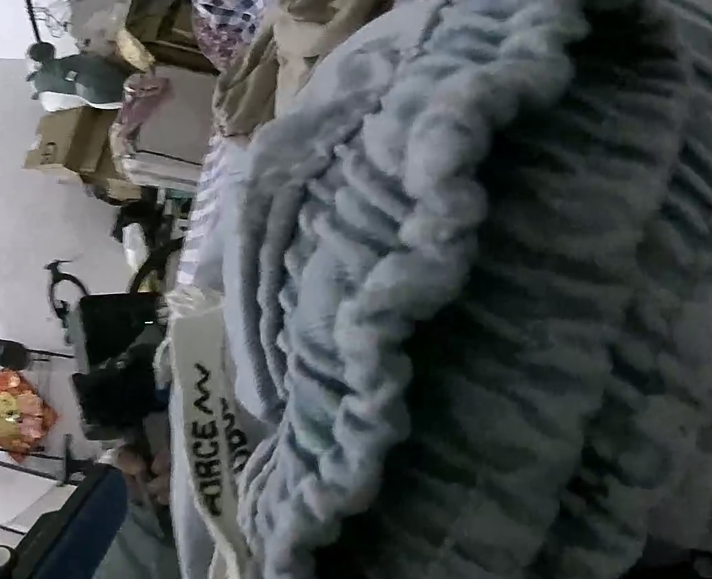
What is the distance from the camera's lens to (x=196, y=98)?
130.0 centimetres

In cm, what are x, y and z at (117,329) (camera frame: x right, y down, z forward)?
(-21.1, 3.1, 33.3)

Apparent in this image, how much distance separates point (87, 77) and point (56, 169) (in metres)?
0.440

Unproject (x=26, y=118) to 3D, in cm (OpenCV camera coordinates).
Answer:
(-168.3, -99.7, 159.9)

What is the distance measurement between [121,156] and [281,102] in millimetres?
1294

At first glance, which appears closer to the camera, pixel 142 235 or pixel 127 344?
pixel 127 344

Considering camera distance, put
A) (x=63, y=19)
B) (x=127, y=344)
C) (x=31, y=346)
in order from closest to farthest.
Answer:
(x=127, y=344), (x=63, y=19), (x=31, y=346)

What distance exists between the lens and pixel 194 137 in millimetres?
1304

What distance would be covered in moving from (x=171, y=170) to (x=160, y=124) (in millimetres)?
175

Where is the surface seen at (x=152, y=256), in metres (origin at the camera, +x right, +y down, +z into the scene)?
(-0.840, -0.155, 1.613)

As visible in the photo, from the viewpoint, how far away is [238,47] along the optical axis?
865 millimetres

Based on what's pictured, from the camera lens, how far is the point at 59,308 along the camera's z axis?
4.364ft

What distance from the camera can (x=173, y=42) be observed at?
4.110 feet

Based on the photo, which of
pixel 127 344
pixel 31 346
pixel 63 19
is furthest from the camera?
pixel 31 346

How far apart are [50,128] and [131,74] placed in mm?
508

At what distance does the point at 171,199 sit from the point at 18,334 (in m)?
1.078

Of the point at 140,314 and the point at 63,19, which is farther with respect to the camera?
the point at 63,19

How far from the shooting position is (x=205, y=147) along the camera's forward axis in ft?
4.345

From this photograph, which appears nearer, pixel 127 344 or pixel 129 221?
pixel 127 344

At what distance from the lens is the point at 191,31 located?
1225 millimetres

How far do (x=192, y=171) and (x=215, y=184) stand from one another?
27.50 inches

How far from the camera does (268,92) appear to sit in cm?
36.9

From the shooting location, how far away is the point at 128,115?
119.1 cm
